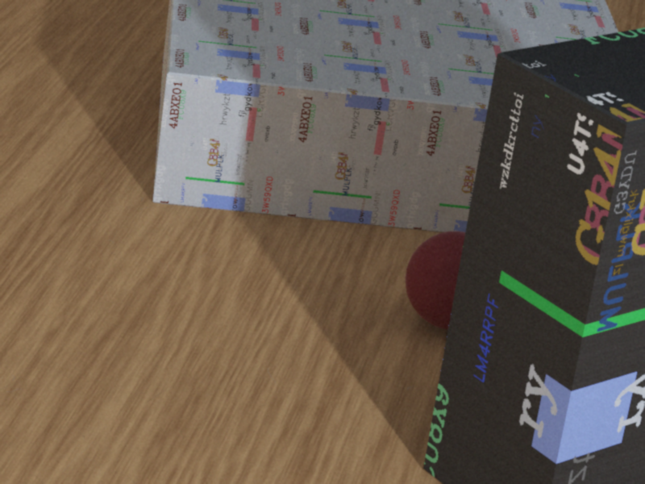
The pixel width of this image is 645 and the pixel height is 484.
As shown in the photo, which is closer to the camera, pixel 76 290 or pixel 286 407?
pixel 286 407

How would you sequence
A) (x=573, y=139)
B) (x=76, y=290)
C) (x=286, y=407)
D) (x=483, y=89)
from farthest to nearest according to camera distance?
(x=483, y=89) > (x=76, y=290) > (x=286, y=407) > (x=573, y=139)

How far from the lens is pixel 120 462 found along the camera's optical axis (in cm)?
79.2

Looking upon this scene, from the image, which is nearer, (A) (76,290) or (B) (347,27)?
(A) (76,290)

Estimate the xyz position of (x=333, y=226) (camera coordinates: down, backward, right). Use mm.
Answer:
(-7, -987, 5)

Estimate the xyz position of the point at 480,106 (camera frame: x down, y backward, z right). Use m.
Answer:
(-0.058, -0.969, 0.068)

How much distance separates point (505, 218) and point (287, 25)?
296mm

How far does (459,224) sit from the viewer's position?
99.3cm

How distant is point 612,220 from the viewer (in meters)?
0.72

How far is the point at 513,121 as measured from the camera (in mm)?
743

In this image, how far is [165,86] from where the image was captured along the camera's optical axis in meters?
0.96

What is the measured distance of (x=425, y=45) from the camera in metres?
1.03

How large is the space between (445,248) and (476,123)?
0.312ft

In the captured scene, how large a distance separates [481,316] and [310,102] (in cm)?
21.8

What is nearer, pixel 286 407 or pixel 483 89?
pixel 286 407

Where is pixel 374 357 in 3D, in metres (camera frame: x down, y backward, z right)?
(0.045, -0.885, 0.020)

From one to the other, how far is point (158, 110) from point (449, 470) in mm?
333

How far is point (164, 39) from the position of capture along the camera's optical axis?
1.16 metres

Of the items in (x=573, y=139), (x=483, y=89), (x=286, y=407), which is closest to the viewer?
(x=573, y=139)

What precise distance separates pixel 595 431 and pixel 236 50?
0.30 meters

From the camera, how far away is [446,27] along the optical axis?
1.05 meters

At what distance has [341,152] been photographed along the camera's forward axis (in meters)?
0.98

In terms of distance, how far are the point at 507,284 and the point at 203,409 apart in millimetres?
137
